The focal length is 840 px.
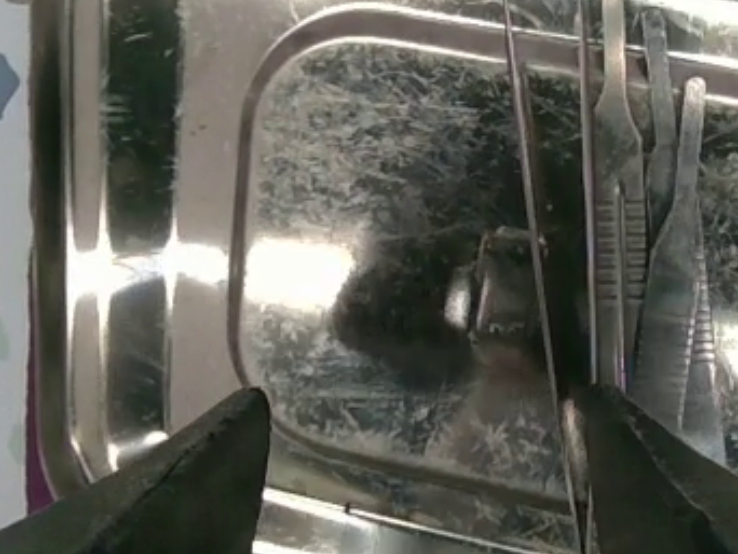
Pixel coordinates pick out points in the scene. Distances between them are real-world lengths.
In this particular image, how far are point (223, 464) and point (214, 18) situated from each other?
8.5 centimetres

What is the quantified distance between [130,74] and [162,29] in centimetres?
1.1

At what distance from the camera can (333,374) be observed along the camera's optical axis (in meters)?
0.18

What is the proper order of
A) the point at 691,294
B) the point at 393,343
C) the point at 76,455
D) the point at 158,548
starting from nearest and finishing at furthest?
1. the point at 158,548
2. the point at 691,294
3. the point at 393,343
4. the point at 76,455

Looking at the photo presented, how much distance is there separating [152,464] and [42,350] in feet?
0.31

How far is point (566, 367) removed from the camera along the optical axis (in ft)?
0.53

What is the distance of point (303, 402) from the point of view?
183 mm

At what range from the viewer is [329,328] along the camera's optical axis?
175 millimetres

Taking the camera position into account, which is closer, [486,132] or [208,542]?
[208,542]

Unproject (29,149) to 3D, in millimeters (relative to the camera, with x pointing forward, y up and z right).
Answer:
(186, 27, -71)

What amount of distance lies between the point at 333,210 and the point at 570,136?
48 millimetres

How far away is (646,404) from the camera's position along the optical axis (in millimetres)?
159

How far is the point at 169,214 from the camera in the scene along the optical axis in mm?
177

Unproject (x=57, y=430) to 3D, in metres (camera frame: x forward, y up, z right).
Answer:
(0.198, -0.034, -0.069)

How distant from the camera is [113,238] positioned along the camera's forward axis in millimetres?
182

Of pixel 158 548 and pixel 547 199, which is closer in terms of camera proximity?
pixel 158 548

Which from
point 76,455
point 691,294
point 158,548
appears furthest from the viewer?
point 76,455

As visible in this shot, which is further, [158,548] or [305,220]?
[305,220]

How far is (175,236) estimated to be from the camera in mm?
178

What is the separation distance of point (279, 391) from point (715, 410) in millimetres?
90

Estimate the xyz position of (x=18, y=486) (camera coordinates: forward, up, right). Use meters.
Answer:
(0.217, -0.051, -0.085)

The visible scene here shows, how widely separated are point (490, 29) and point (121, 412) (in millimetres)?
117

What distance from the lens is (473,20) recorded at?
147mm
